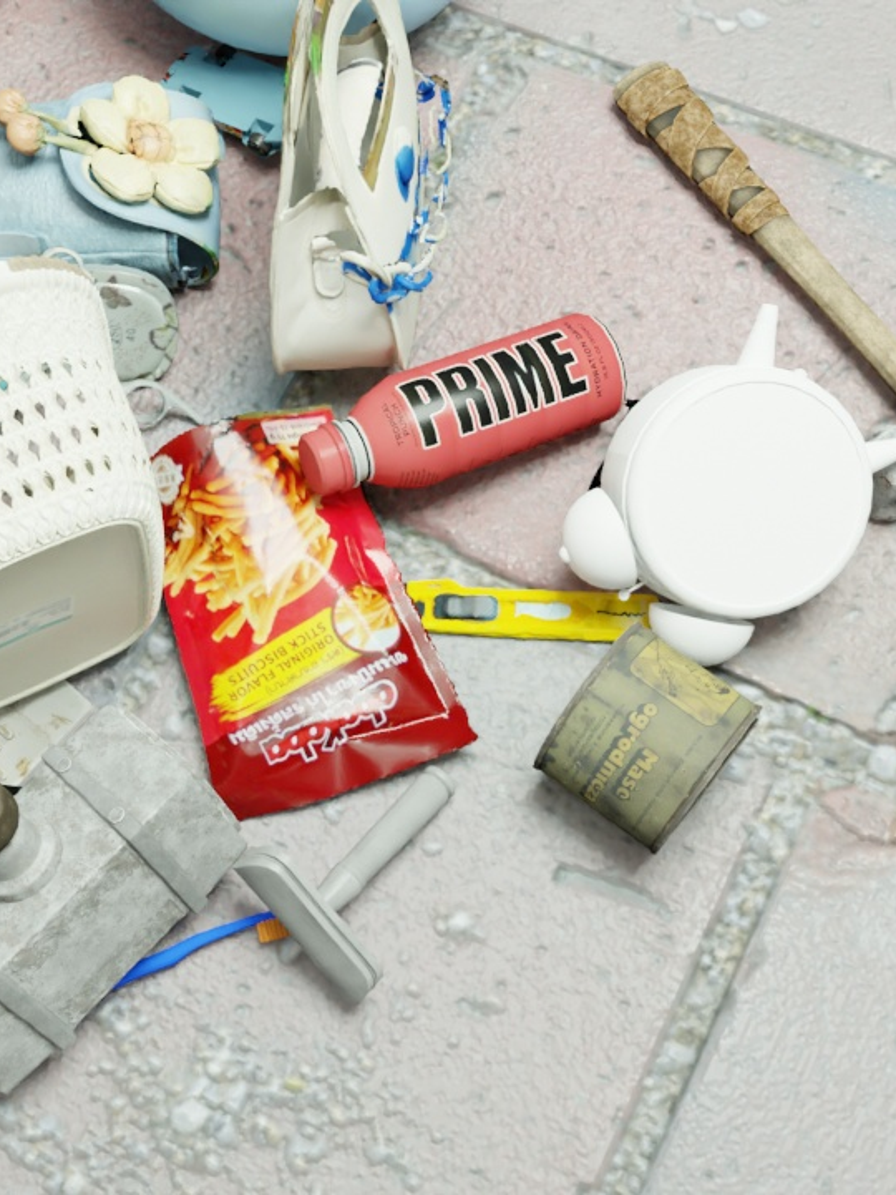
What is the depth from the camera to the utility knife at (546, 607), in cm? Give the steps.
Edges: (409, 597), (645, 613)
Physical span across the view ≈ 12.7 cm
Span in pixels = √((645 − 409)² + (613 − 597)²) = 237 px
Focal length ≈ 1520 px
Distance from the camera = focal length × physical span / span in pixels = 1520 × 12.7 / 237 = 81.5 cm
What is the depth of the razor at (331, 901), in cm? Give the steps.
Edges: (273, 916), (446, 778)
Physical span across the view ≈ 11.1 cm
Span in pixels = √((446 − 273)² + (916 − 778)²) = 221 px
Distance from the camera = focal length × physical span / span in pixels = 1520 × 11.1 / 221 = 76.3 cm
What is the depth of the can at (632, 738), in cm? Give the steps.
Edges: (698, 664), (592, 808)
Physical span across the view ≈ 8.8 cm
Span in pixels = √((698 − 592)² + (808 − 664)²) = 179 px
Distance from the camera = focal length × physical span / span in pixels = 1520 × 8.8 / 179 = 74.7 cm
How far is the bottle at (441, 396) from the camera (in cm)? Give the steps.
Edges: (300, 467), (620, 359)
Physical span across the view ≈ 18.0 cm
Span in pixels = √((620 − 300)² + (467 − 359)²) = 338 px
Distance from the camera = focal length × physical span / span in pixels = 1520 × 18.0 / 338 = 80.9 cm
